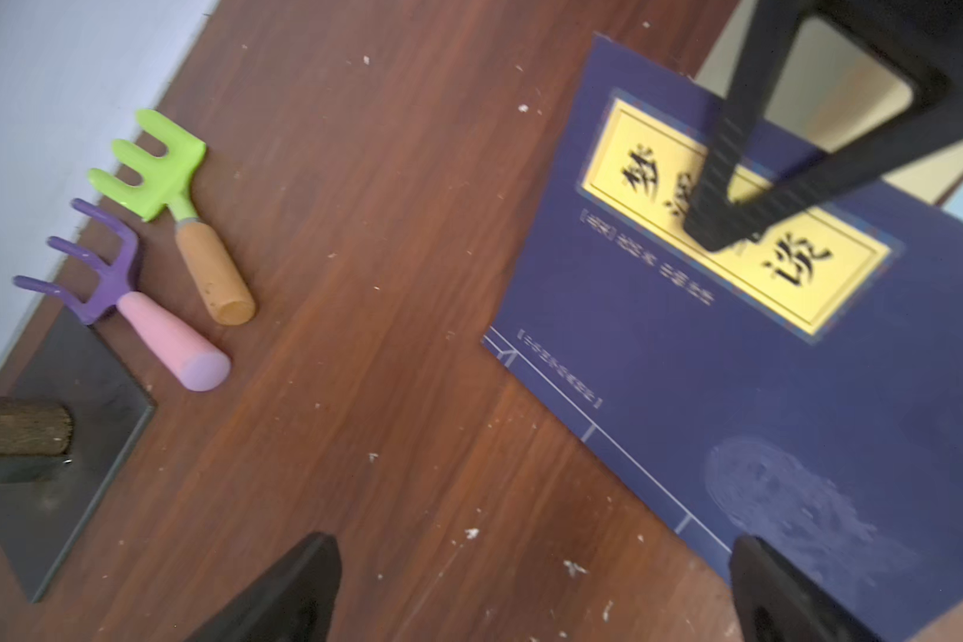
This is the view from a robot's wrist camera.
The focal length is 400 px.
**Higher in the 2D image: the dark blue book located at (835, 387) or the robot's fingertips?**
the dark blue book located at (835, 387)

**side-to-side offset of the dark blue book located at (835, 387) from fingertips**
86 mm right

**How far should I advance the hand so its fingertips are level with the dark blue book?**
roughly 29 mm

